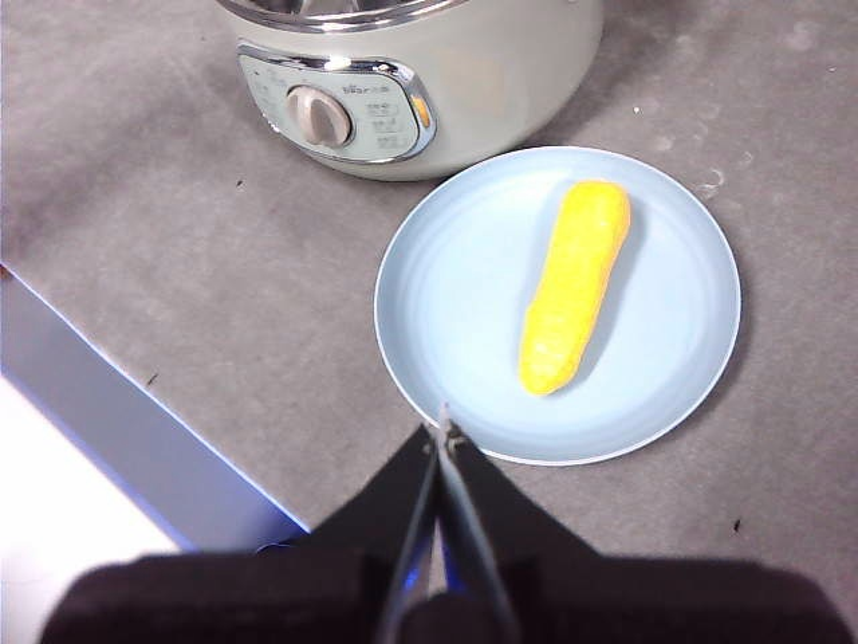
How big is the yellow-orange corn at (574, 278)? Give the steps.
Actual span ≈ 13.1 cm
Opposite edges: (538, 394), (606, 181)
Span in the image = √((606 − 538)² + (394 − 181)²) = 224 px
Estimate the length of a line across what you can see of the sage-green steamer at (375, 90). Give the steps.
Actual span ≈ 20.0 cm
Opposite edges: (250, 90), (574, 90)
Span in the image = 574 − 250 = 324 px
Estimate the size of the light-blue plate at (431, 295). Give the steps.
Actual span ≈ 20.0 cm
Opposite edges: (374, 306), (742, 306)
Span in the image = 742 − 374 = 368 px
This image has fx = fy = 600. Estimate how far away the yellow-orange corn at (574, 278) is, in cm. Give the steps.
Distance from the camera = focal length × actual span ÷ span in the image = 600 × 13.1 ÷ 224 = 35.1 cm
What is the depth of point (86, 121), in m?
0.518
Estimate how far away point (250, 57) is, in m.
0.339
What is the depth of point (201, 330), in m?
0.401
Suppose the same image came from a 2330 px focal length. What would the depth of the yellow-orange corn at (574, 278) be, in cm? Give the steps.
Distance from the camera = focal length × actual span ÷ span in the image = 2330 × 13.1 ÷ 224 = 136.3 cm
